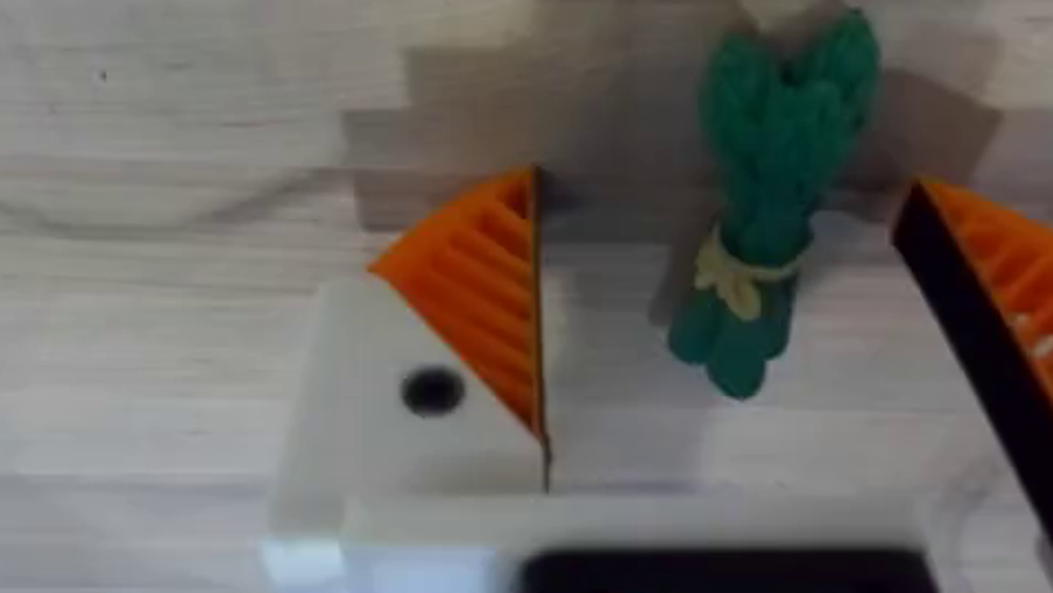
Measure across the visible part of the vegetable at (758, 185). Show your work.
Physical size ≈ 8.2 cm
Edges: (703, 365), (802, 44)
Apparent size = √((802 − 703)² + (365 − 44)²) = 336 px
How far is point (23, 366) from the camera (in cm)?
22.1
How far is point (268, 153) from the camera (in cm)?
18.3
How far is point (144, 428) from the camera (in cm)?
23.7
